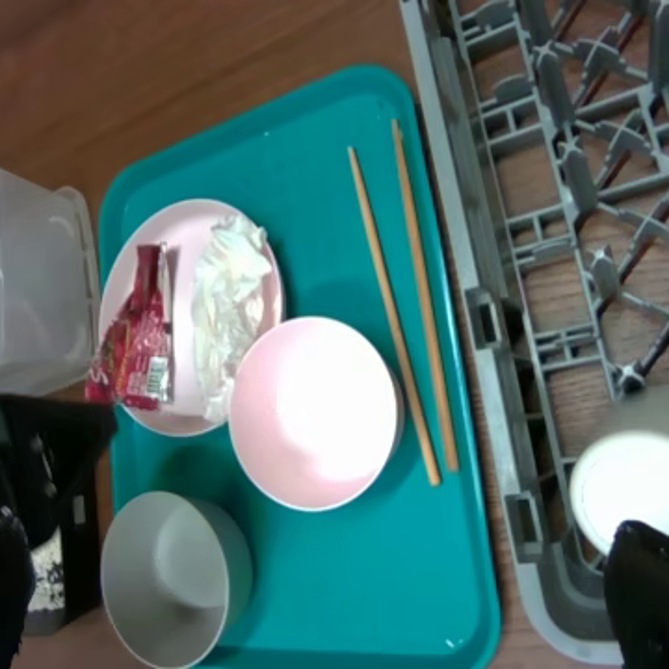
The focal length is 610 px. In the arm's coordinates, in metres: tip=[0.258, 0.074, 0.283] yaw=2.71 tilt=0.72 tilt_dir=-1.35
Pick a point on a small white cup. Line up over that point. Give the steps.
Small white cup: pixel (666, 487)
Where the gripper would land: (525, 459)
Offset right in the image ≈ 0.054 m
Offset up in the image ≈ -0.007 m
Image right, in the arm's axes = (cos(yaw), sin(yaw)) = (cos(2.71), sin(2.71)) = (-0.908, 0.418)
Image up, in the arm's axes = (-sin(yaw), cos(yaw)) = (-0.418, -0.908)
Move = offset right · image right + offset up · image up = 0.054 · (-0.908, 0.418) + (-0.007) · (-0.418, -0.908) = (-0.046, 0.029) m
Goal = tip + move = (0.258, 0.074) + (-0.046, 0.029) = (0.212, 0.103) m
Distance to move = √((-0.046)² + 0.029²) = 0.054 m
Lined up to begin with (within 0.02 m)? 0.054 ≥ 0.02, so no
